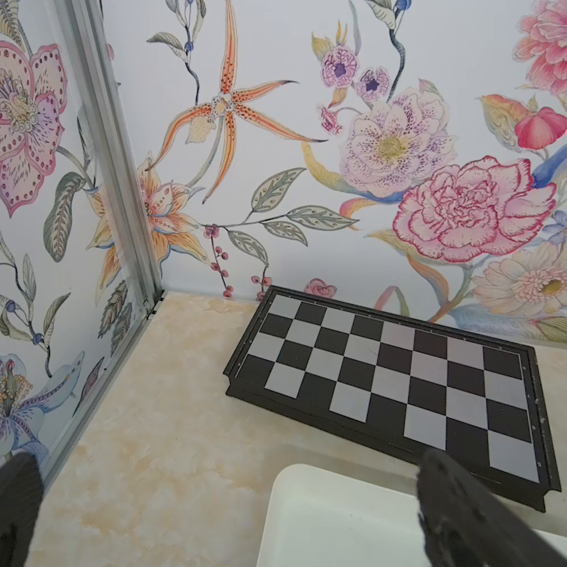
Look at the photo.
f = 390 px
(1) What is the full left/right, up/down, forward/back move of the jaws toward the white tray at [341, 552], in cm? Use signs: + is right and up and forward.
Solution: [9.3, -27.0, 12.3]
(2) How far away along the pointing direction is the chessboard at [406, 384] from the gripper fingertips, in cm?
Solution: 24.5
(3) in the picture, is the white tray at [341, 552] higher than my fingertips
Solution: no
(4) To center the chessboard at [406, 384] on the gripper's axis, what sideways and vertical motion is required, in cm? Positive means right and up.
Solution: [18.6, -21.1]
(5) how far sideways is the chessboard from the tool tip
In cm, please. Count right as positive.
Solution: 18.6
